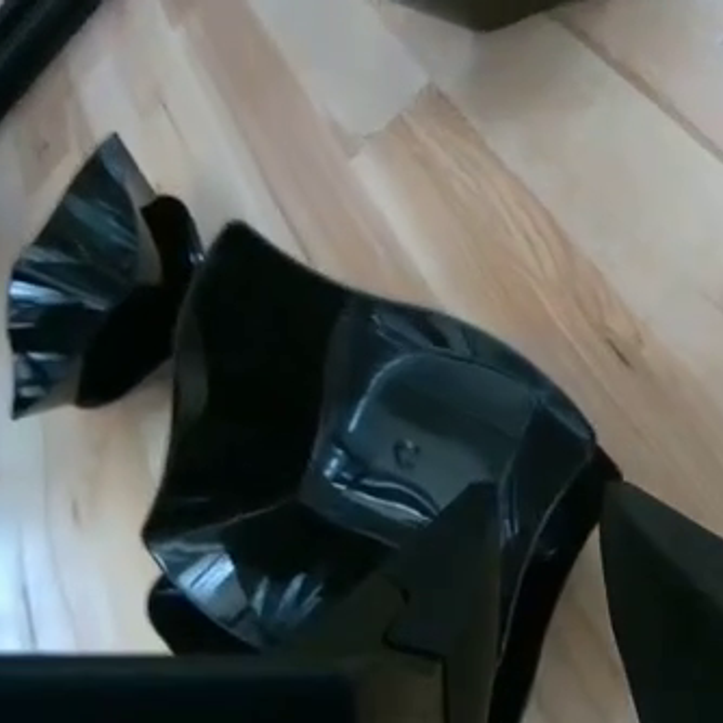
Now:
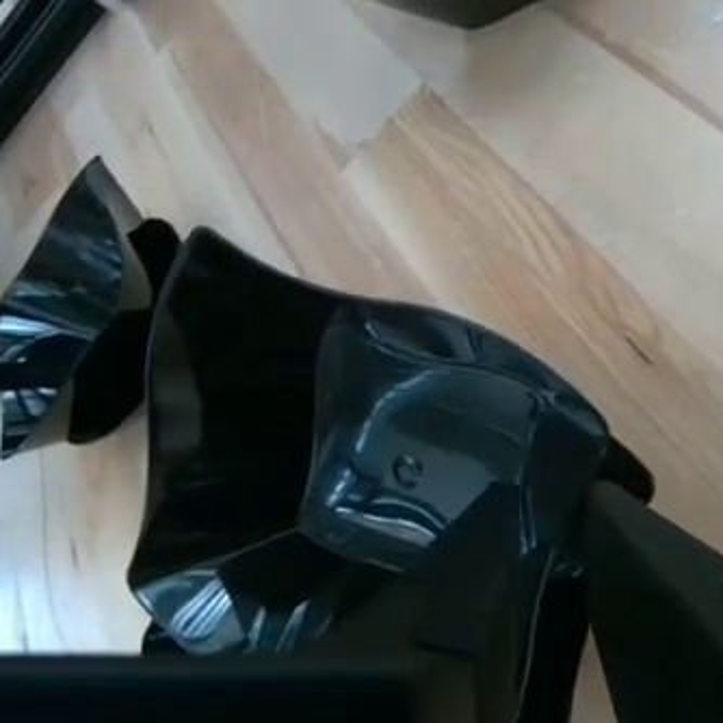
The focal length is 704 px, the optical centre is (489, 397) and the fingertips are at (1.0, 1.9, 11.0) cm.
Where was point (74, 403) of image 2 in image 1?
[83, 370]
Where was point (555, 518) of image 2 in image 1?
[538, 507]
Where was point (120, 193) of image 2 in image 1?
[135, 171]
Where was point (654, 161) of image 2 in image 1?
[646, 175]
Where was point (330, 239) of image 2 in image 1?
[336, 226]
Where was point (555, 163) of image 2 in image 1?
[553, 169]
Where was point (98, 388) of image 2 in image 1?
[107, 357]
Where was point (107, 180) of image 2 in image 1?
[124, 158]
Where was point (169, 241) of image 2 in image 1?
[182, 219]
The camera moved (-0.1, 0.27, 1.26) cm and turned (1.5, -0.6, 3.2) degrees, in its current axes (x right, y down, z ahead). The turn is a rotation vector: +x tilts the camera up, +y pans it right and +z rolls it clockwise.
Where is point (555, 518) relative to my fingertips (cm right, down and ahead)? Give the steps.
Same point in image 1: (538, 507)
Lens distortion: small
Corrected for the turn = (538, 507) rotated by (-1.5, 0.6, -3.2) degrees = (552, 523)
Disparity in y = 523 - 518 = 5 px, too small to triangulate
Estimated depth ≈ 11.1 cm
Right of the camera = (x - centre x) * depth / focal length = (555 - 489) * 11.1 / 704 = 1.0 cm
Down from the camera = (y - centre y) * depth / focal length = (518 - 397) * 11.1 / 704 = 1.9 cm
From the fingertips = (right, down, depth) - fingertips = (1.0, 1.9, 11.1) - (1.0, 1.9, 11.0) = (0.0, 0.0, 0.1) cm
Between the fingers? yes
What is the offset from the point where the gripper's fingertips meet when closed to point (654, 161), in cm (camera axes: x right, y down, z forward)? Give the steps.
Same point in image 1: (646, 175)
Lens distortion: small
Corrected for the turn = (646, 175) rotated by (-1.5, 0.6, -3.2) degrees = (640, 186)
Disparity in y = 186 - 161 = 25 px
Pixels from centre = 186 - 397 = -211 px
Depth = (focal length * move down - pixels from centre * move ahead) / disparity = (704 * 0.27 - (-211) * 1.26) / 25 = (190.08 - (-265.86)) / 25 = 455.94 / 25 = 18.2 cm
Right of the camera = (x - centre x) * depth / focal length = (654 - 489) * 18.2 / 704 = 4.3 cm
Down from the camera = (y - centre y) * depth / focal length = (161 - 397) * 18.2 / 704 = -6.1 cm
From the fingertips = (right, down, depth) - fingertips = (4.3, -6.1, 18.2) - (1.0, 1.9, 11.0) = (3.3, -8.0, 7.2) cm
Between the fingers? no
